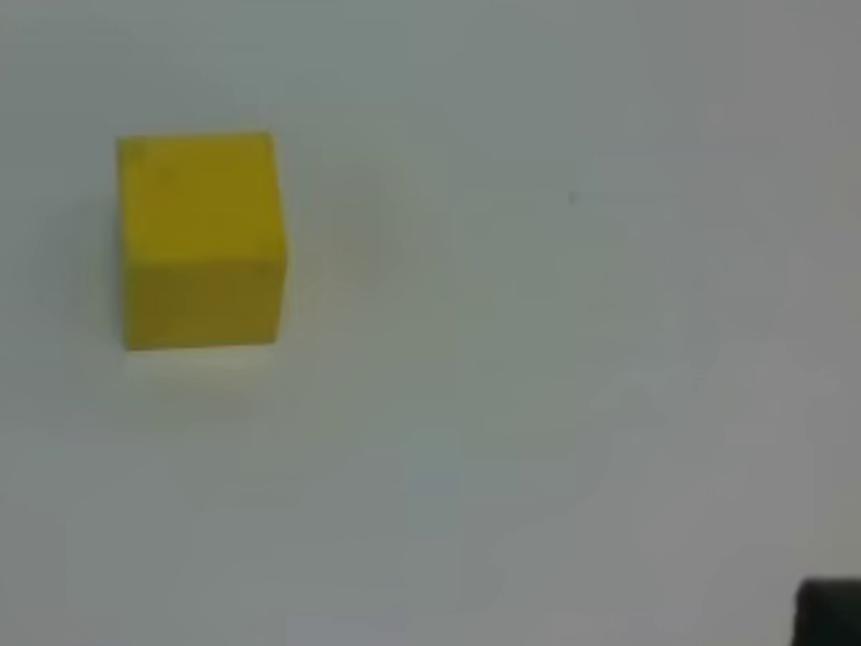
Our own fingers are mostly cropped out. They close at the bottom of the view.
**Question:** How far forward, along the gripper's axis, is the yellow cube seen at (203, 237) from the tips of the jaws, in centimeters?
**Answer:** approx. 25.0 cm

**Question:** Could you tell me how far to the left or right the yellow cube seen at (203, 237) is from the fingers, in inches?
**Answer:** 0.5 in to the left

